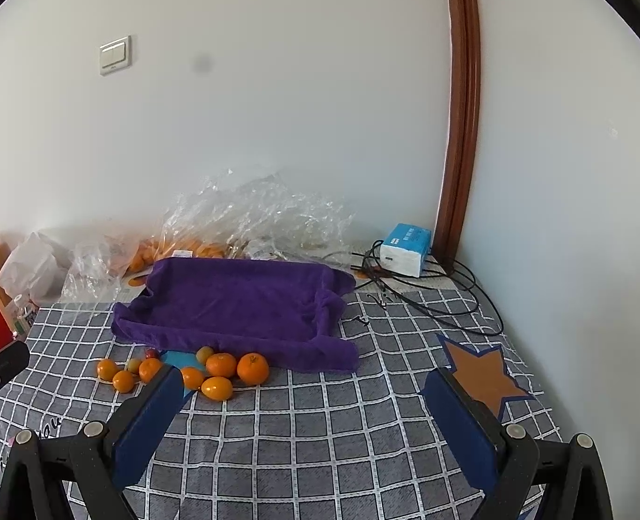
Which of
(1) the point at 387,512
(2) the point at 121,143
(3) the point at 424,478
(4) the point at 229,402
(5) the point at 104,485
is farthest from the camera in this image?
(2) the point at 121,143

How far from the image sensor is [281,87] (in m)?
0.540

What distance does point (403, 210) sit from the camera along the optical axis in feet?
2.315

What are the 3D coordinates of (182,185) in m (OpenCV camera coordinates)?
(-0.318, -0.182, 0.608)

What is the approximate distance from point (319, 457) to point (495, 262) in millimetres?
524

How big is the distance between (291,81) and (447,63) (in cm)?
37.9

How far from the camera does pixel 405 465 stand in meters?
0.245

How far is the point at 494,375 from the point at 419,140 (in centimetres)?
53.2

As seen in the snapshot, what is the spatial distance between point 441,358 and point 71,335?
64.4 cm

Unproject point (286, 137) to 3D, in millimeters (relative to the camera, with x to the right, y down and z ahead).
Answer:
(-71, -272, 594)

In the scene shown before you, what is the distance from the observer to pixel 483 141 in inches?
21.45

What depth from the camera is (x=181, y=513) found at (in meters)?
0.180

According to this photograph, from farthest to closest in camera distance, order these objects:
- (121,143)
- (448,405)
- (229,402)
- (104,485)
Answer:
(121,143) → (229,402) → (448,405) → (104,485)

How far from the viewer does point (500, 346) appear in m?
0.414

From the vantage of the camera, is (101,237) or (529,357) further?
(101,237)

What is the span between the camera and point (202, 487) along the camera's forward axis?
0.697ft

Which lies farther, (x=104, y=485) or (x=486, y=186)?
(x=486, y=186)

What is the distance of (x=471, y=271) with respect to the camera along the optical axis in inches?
25.17

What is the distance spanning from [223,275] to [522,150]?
639mm

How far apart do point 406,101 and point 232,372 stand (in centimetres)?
64.8

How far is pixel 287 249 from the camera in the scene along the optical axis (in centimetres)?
58.7

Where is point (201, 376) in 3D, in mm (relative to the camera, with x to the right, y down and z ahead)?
(-153, 148, 330)

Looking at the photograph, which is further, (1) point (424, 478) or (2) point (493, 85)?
(2) point (493, 85)
